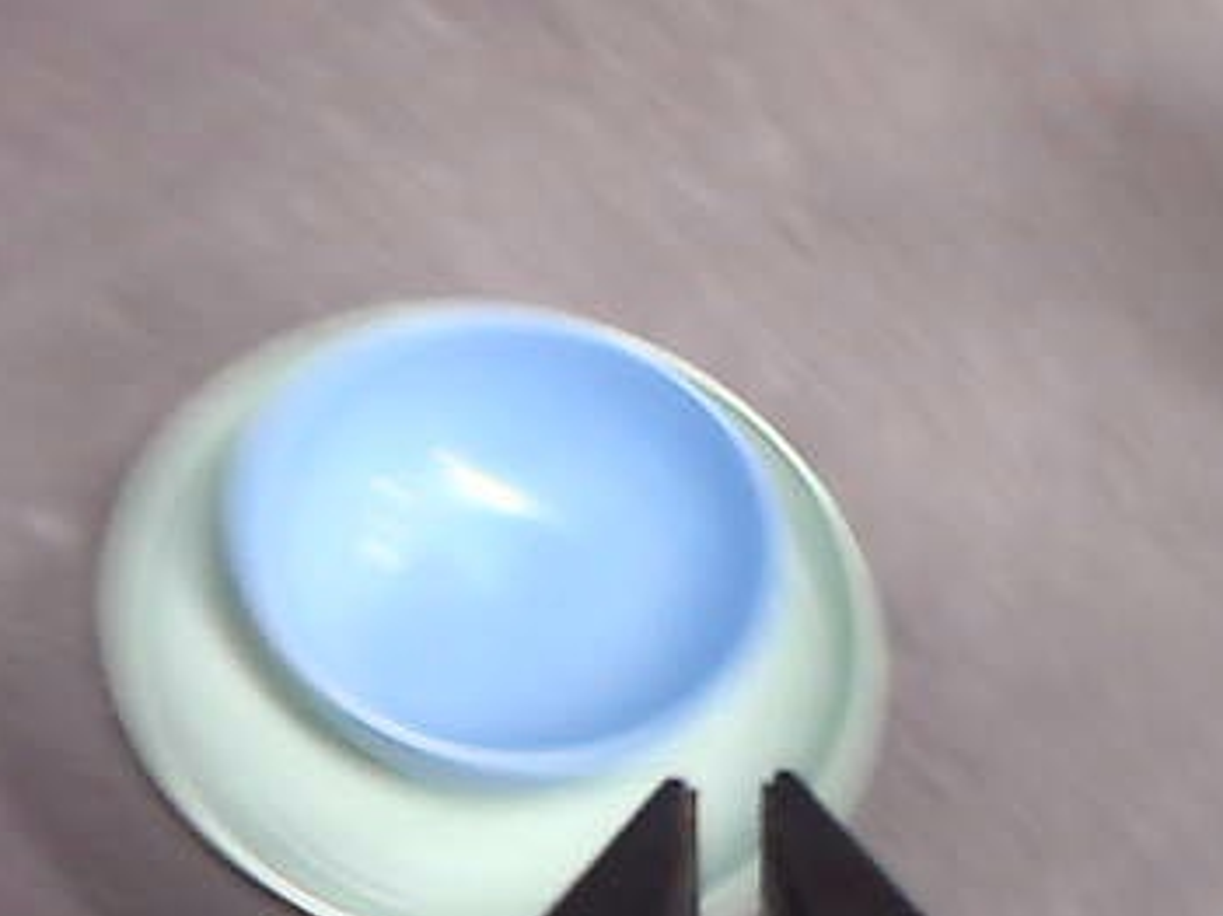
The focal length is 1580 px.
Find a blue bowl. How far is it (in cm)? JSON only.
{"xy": [501, 536], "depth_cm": 45.2}
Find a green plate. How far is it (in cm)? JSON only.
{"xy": [431, 868], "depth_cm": 38.5}
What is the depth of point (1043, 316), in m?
0.577
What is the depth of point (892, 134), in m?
0.622
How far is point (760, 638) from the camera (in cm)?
41.2
